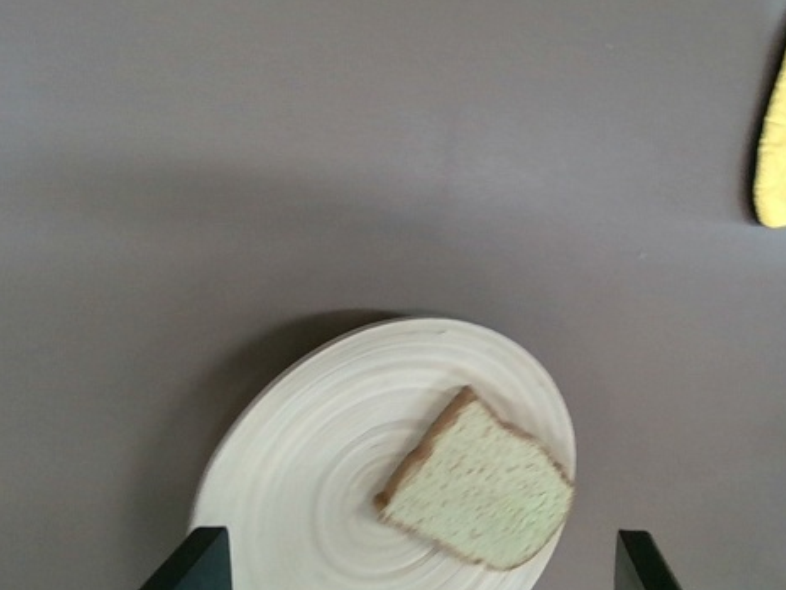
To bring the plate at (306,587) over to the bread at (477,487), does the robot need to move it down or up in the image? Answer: up
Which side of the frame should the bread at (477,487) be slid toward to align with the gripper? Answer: left
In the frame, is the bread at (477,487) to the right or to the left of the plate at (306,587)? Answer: right
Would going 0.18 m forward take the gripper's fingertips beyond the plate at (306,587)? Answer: no
